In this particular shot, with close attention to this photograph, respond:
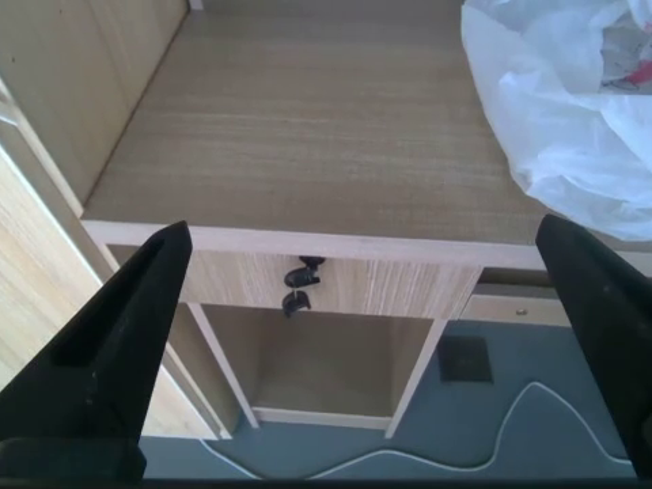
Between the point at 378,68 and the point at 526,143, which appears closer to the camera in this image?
the point at 526,143

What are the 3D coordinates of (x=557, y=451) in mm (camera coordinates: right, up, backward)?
(430, -385, -817)

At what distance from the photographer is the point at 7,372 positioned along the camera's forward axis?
542 millimetres

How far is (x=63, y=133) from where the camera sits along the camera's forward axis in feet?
0.94

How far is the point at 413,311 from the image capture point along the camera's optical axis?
40.4 cm

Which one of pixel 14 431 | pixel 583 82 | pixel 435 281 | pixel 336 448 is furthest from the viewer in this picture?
pixel 336 448

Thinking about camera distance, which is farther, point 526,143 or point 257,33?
point 257,33

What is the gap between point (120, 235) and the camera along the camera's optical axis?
0.32 metres

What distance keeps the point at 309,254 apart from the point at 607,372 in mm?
241

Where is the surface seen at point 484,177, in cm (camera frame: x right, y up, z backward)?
(12.1, 5.0, -34.2)

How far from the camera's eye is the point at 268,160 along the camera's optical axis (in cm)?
34.9

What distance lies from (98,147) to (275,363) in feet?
1.81

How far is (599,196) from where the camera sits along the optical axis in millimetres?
280

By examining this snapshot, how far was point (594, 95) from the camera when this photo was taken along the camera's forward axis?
26.6 centimetres

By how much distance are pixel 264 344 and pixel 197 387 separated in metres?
0.22

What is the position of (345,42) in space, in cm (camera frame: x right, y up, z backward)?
(2.1, 20.6, -46.0)

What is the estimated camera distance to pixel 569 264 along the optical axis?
0.364ft

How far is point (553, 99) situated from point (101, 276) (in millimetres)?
355

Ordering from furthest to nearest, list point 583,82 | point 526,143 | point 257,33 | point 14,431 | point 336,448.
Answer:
1. point 336,448
2. point 257,33
3. point 583,82
4. point 526,143
5. point 14,431

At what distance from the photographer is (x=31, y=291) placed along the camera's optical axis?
37.7cm

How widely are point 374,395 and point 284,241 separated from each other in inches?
20.92

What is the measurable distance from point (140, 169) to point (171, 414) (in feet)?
1.46

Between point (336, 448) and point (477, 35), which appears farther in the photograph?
point (336, 448)
